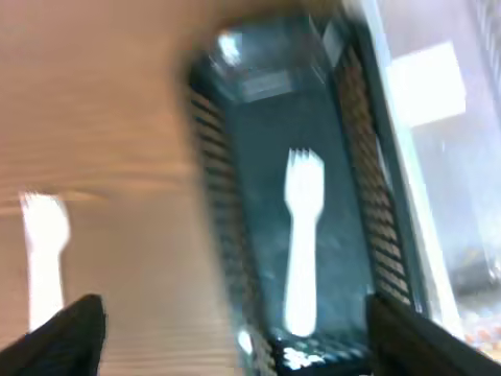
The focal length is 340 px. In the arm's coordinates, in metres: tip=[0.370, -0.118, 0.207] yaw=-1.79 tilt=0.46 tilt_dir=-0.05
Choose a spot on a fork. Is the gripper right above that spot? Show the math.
Fork: pixel (301, 245)
Spot straight below the gripper: (262, 226)
Gap right in the image ≈ 0.035 m
Gap up in the image ≈ -0.017 m
Image right, in the arm's axes = (cos(yaw), sin(yaw)) = (cos(-1.79), sin(-1.79)) = (-0.217, -0.976)
Image up, in the arm's axes = (-sin(yaw), cos(yaw)) = (0.976, -0.217)
Move = gap right * image right + gap up * image up = 0.035 * (-0.217, -0.976) + (-0.017) * (0.976, -0.217) = (-0.024, -0.030) m
Goal = tip + move = (0.370, -0.118) + (-0.024, -0.030) = (0.346, -0.148) m
Length of the move = sqrt((-0.024)^2 + (-0.030)^2) = 0.038 m
Lined up (within 0.02 m)? 0.038 >= 0.02, so no
